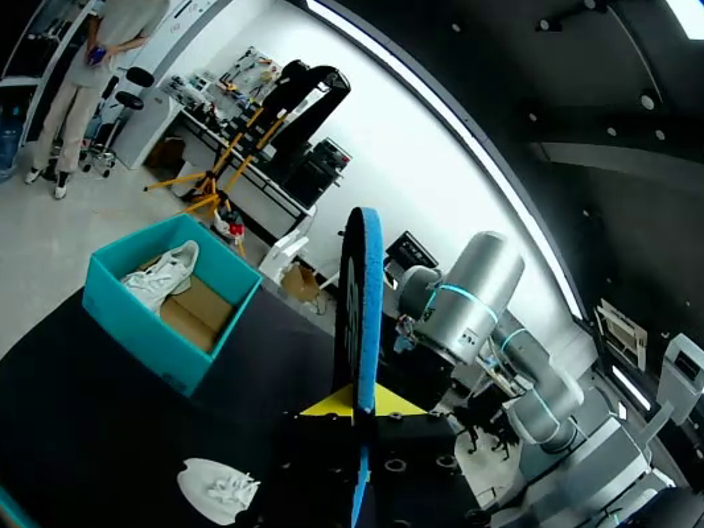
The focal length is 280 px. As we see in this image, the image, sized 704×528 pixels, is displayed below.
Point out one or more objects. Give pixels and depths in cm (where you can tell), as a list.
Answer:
- insole (362, 298)
- shoe (217, 490): 27.4 cm

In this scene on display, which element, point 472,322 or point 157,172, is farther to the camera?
point 157,172

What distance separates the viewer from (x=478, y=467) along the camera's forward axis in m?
2.415

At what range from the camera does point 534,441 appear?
0.428 m

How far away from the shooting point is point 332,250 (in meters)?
3.239

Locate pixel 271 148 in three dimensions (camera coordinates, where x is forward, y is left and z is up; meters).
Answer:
(2.488, 0.795, 1.131)

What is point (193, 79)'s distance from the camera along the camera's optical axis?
2.321 meters

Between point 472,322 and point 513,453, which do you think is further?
point 513,453

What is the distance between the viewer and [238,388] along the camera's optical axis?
0.552 meters

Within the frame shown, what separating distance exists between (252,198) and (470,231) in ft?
8.753

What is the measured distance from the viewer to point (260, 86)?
2590mm

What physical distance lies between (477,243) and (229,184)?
7.641 feet

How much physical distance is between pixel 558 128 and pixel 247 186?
11.232 ft

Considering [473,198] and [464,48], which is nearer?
[464,48]

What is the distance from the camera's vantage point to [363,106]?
107.88 inches

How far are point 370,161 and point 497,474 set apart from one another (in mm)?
4275

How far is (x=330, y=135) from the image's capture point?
9.252ft

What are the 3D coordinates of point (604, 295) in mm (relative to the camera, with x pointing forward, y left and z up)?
(3106, -4055, -440)
